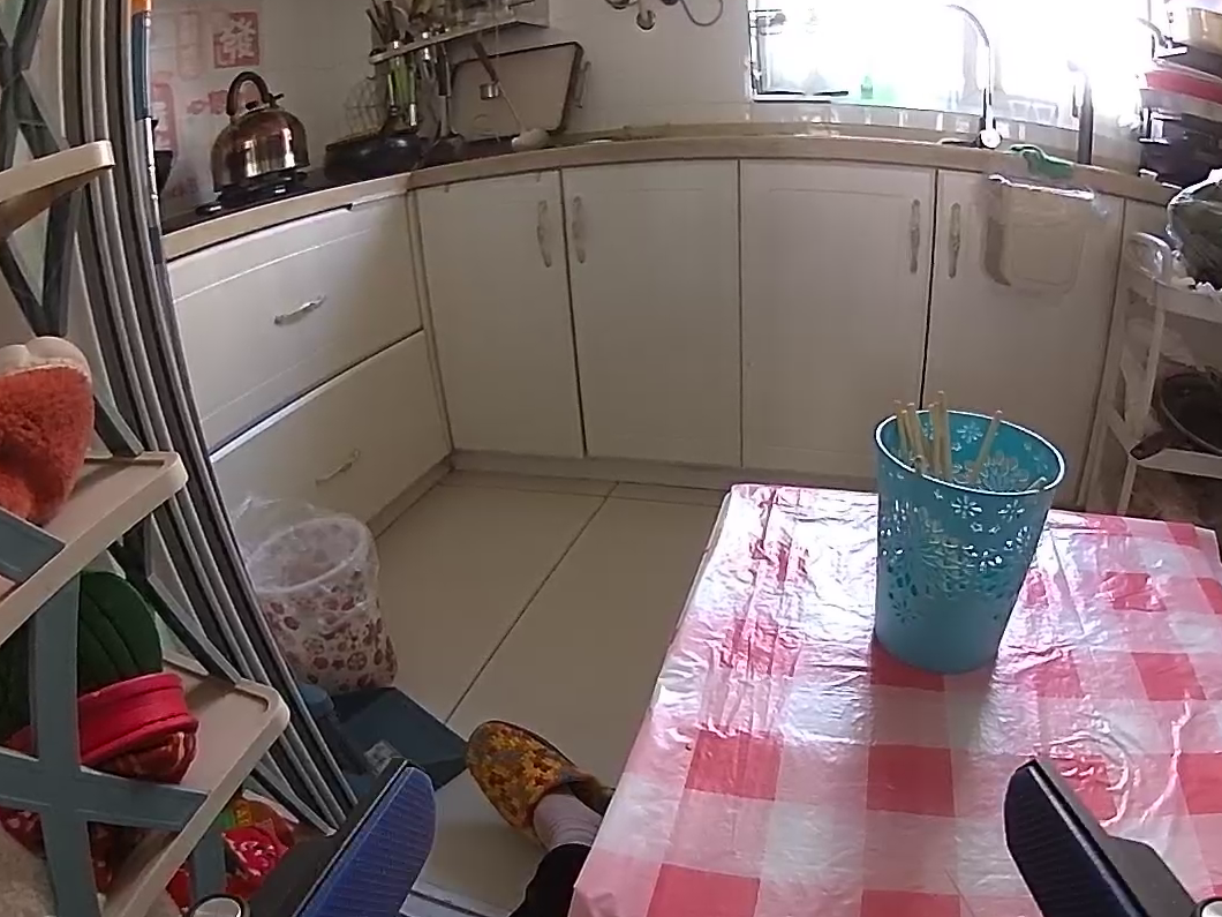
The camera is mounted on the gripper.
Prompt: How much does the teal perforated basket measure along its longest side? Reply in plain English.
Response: Approximately 199 mm.

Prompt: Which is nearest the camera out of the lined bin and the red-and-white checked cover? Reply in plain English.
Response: The red-and-white checked cover, I think.

